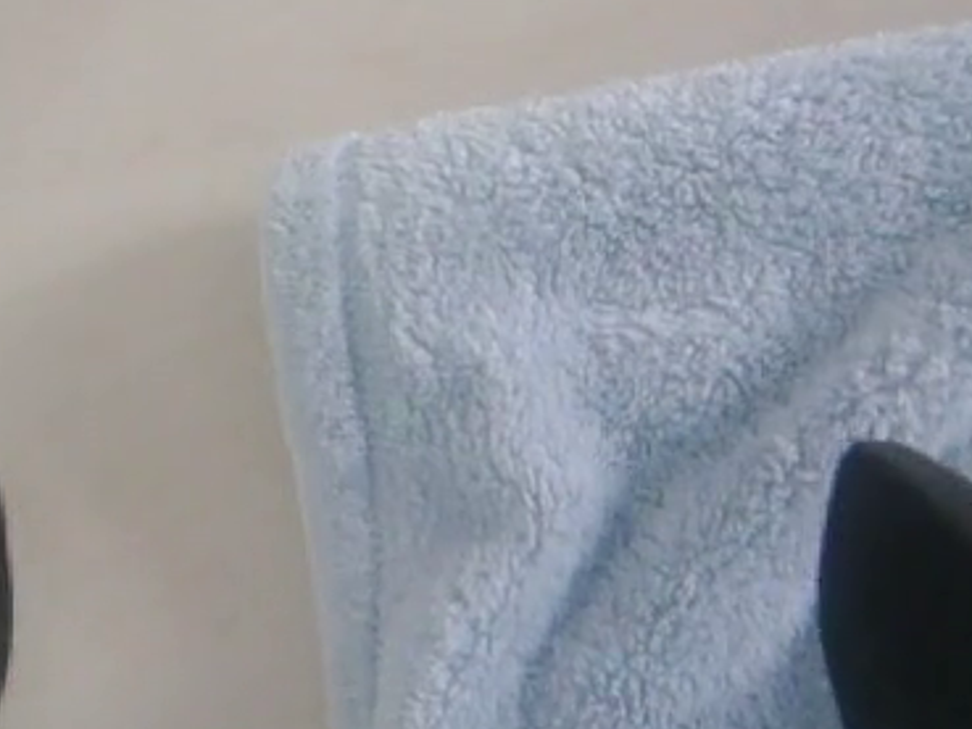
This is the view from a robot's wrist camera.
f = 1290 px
the pale light-blue fluffy terry-cloth towel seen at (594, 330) separation from fingertips = 5 in
